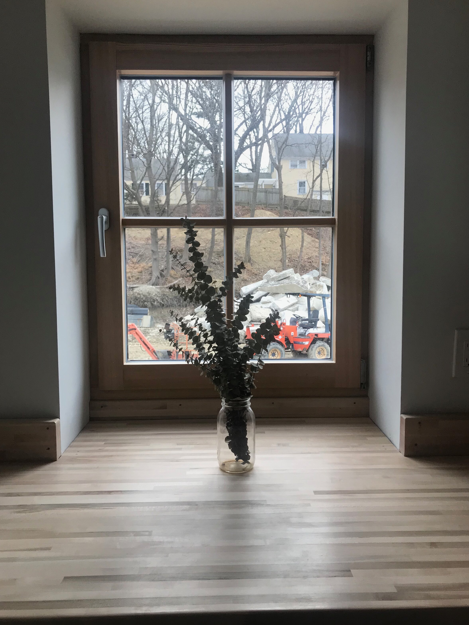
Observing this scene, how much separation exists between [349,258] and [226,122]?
565 millimetres

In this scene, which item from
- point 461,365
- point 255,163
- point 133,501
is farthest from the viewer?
point 255,163

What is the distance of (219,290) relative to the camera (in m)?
1.36

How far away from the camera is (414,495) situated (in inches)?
41.5

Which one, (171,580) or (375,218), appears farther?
(375,218)

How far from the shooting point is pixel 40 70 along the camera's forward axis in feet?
3.96

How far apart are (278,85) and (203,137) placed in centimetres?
28

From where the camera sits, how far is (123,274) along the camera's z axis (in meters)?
1.54

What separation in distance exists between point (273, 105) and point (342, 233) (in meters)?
0.45

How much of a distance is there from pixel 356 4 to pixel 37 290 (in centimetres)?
113

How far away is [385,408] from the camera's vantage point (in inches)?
55.7

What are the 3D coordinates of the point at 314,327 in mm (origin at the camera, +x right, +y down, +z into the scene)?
(256, 50, 1578)

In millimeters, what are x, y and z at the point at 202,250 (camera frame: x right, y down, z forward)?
(-102, -196, 1545)

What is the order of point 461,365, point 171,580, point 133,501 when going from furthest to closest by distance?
1. point 461,365
2. point 133,501
3. point 171,580

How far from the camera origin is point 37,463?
124cm

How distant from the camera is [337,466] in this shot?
121 centimetres

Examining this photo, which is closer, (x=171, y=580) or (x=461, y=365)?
(x=171, y=580)

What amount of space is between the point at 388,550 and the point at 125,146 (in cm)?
130

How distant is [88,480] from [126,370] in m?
0.45

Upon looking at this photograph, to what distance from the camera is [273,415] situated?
1.55m

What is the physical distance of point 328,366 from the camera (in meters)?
1.55

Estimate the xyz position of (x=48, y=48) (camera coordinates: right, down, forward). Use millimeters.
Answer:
(-460, -652, 1212)

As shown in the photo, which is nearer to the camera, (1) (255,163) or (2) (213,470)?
(2) (213,470)
